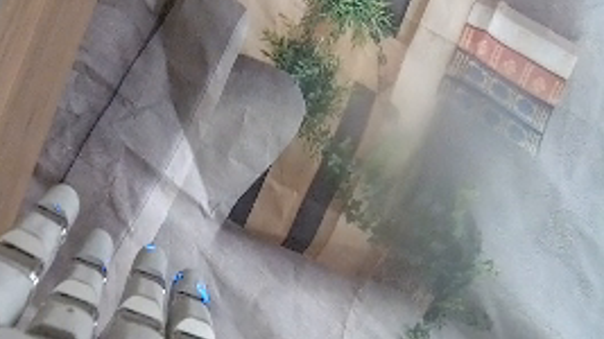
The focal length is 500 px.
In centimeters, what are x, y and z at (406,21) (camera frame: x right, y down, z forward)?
(11.1, -15.8, 67.7)

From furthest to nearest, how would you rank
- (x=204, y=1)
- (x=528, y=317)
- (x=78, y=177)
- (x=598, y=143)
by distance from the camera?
(x=598, y=143) → (x=528, y=317) → (x=204, y=1) → (x=78, y=177)

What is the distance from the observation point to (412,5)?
684 millimetres

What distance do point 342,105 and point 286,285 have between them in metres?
0.203

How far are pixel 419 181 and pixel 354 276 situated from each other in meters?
0.125

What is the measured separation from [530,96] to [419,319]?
28.5cm

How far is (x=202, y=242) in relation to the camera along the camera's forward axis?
566mm

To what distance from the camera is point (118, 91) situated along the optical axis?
55.7 cm

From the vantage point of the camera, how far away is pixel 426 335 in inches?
25.96

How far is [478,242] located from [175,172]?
1.183ft

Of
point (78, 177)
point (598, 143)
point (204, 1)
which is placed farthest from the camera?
point (598, 143)

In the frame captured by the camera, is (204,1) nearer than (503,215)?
Yes

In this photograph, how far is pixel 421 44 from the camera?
67.8cm

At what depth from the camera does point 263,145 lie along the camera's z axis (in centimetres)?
59.7

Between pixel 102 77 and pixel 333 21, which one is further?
pixel 333 21

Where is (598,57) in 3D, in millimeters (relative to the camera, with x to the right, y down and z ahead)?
(346, -118, 755)

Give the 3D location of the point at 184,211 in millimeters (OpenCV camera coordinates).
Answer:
(-138, 45, 569)

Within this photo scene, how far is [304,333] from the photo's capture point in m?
0.592

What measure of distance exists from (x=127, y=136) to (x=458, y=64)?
15.89 inches

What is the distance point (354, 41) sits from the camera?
25.27 inches

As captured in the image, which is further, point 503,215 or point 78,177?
point 503,215

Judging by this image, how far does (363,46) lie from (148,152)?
276 millimetres

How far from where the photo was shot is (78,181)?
1.697 feet
